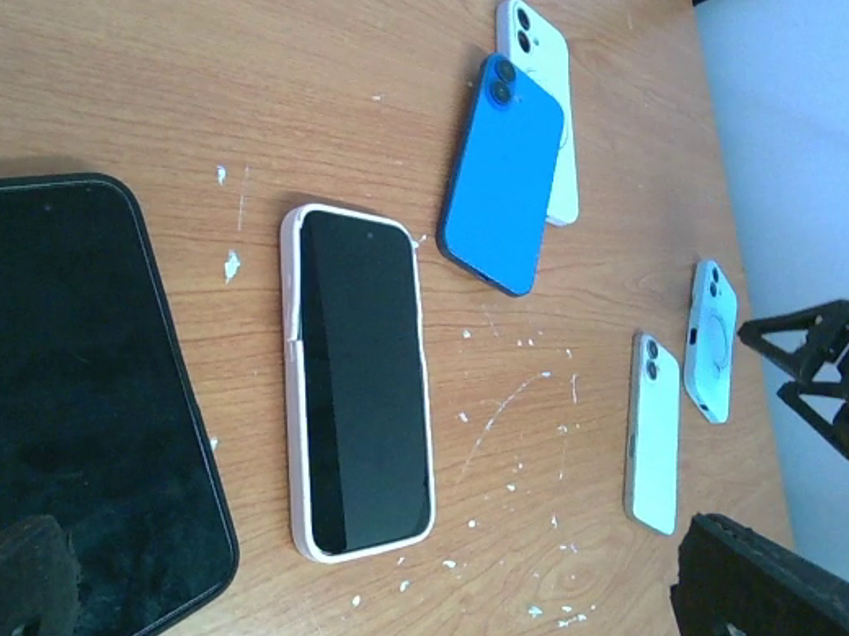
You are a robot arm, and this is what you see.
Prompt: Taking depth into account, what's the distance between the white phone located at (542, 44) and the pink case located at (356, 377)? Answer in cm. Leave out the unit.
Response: 30.6

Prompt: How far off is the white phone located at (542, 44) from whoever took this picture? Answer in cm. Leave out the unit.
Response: 44.8

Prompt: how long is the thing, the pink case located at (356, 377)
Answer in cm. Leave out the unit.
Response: 15.1

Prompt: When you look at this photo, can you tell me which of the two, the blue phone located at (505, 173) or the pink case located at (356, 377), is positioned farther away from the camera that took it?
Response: blue phone

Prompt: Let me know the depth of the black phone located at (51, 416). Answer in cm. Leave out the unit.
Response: 19.2

